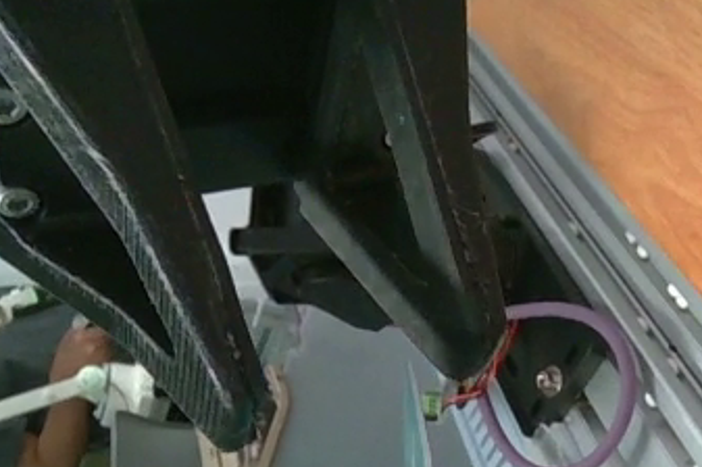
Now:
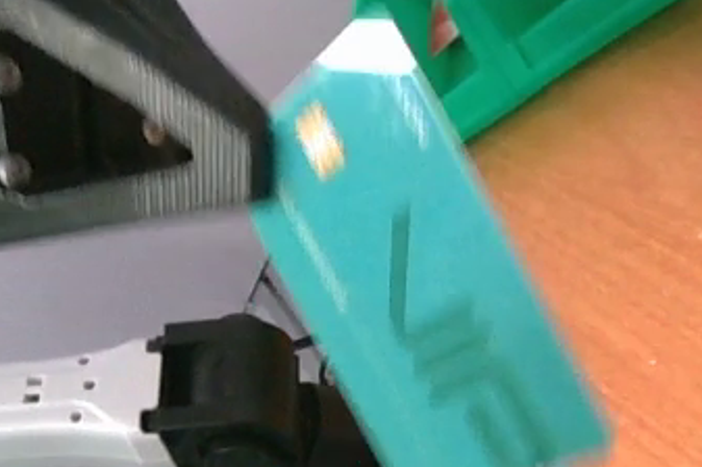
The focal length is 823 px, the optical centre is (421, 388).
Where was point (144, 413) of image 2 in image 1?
[234, 233]
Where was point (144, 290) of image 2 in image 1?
hidden
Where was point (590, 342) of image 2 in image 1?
out of view
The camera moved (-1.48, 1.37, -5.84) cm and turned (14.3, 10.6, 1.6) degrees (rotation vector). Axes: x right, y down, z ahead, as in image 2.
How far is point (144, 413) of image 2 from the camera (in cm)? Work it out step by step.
Match in image 1: (234, 233)
Lens distortion: small
Without the rotation = (234, 233) rotated by (-14.3, -10.6, -1.6) degrees = (67, 445)
Shift in x = 67 - 144 = -77 px
Pixels from centre = 67 - 421 = -354 px
Depth = (focal length * move right - pixels from centre * move ahead) / shift = (823 * (-1.48) - (-354) * (-5.84)) / (-77) = (-1218.04 - 2067.36) / (-77) = -3285.4 / (-77) = 42.7 cm
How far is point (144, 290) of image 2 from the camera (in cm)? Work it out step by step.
Match in image 1: hidden, so can't triangulate
Depth by eye ≈ 73.8 cm
